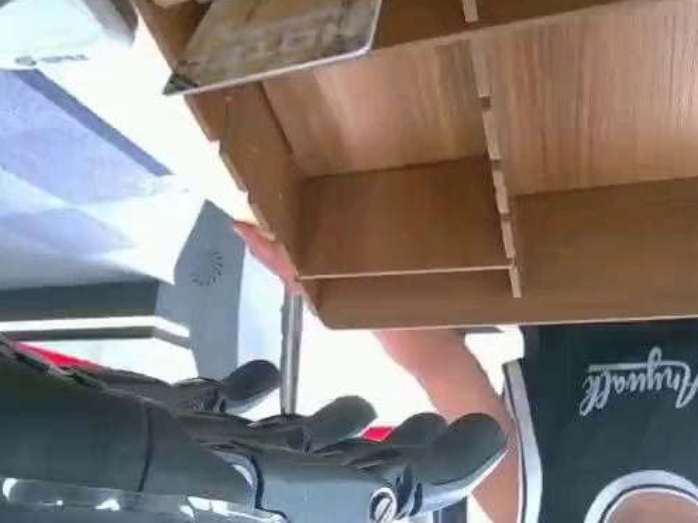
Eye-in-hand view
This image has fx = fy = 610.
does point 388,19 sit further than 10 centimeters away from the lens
yes

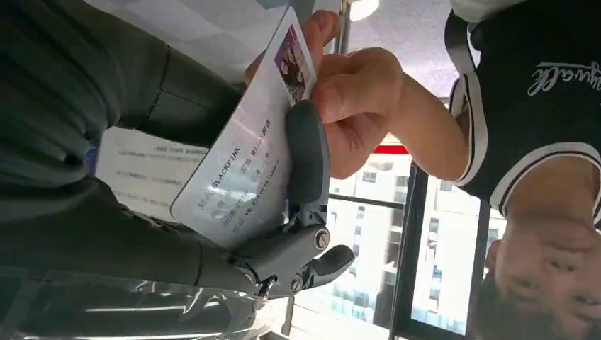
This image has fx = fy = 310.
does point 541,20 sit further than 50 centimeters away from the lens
yes

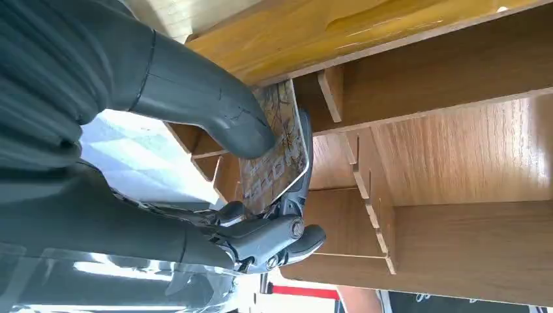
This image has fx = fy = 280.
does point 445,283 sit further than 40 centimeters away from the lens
no

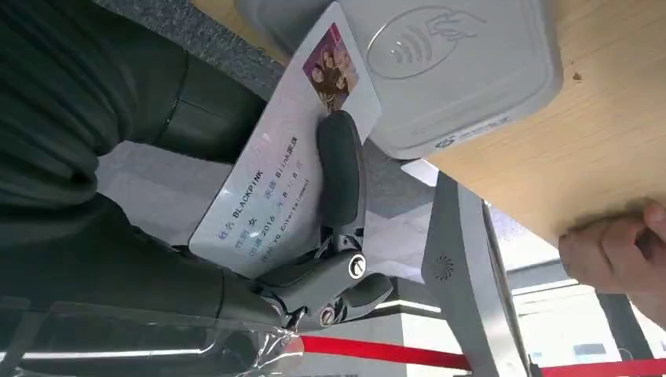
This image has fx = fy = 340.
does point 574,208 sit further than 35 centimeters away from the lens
no

